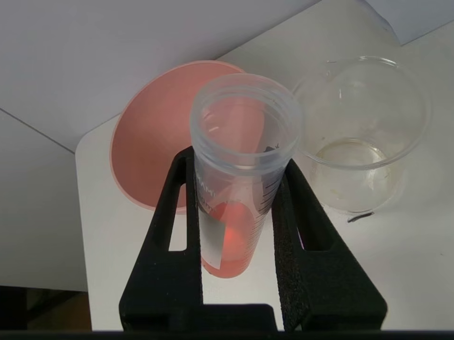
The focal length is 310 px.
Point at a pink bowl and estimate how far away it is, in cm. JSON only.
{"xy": [151, 136], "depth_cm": 32.7}
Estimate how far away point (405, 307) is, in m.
0.223
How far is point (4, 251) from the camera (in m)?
0.591
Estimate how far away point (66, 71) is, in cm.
33.7
